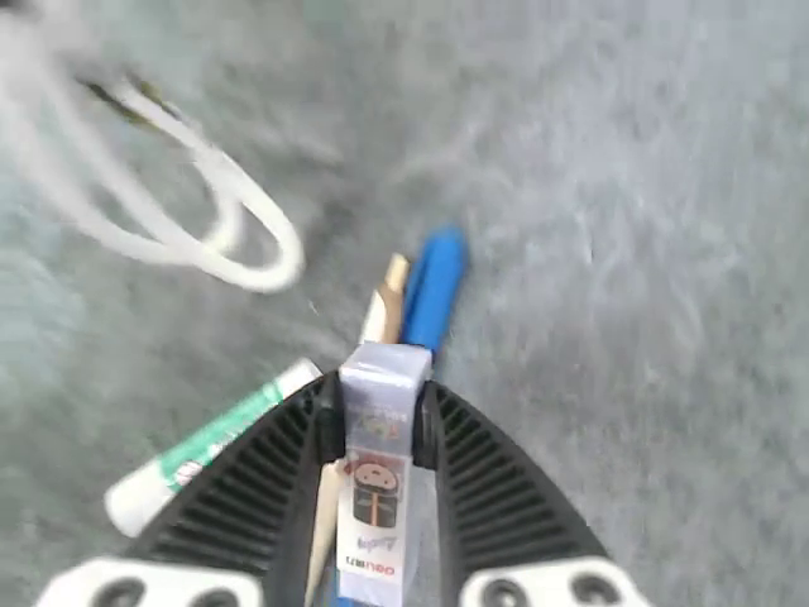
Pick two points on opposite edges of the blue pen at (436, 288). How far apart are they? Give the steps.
Actual size ≈ 1.9 cm
Endpoints: (409, 280), (457, 295)
Apparent size = √((457 − 409)² + (295 − 280)²) = 50 px
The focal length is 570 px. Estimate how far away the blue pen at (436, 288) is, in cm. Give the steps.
Depth = focal length × actual size / apparent size = 570 × 1.9 / 50 = 21.7 cm
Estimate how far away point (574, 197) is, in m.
0.211
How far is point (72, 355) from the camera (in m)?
0.211
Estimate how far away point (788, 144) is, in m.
0.214
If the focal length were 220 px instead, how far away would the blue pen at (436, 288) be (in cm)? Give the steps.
Depth = focal length × actual size / apparent size = 220 × 1.9 / 50 = 8.4 cm
